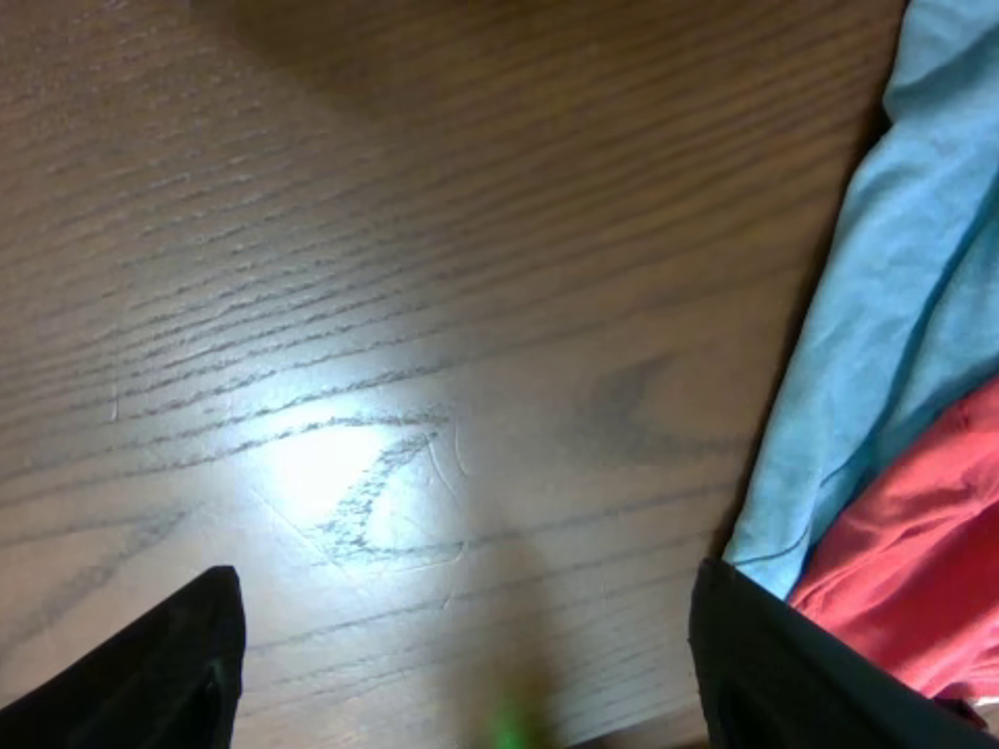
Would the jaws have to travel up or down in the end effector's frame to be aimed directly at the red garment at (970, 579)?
down
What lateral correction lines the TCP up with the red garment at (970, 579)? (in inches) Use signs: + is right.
+7.4
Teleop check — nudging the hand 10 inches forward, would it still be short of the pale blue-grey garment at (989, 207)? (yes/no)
no
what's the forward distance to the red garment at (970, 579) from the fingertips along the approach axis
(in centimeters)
12.5
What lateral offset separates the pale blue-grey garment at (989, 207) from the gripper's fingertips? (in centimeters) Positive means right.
+15.9
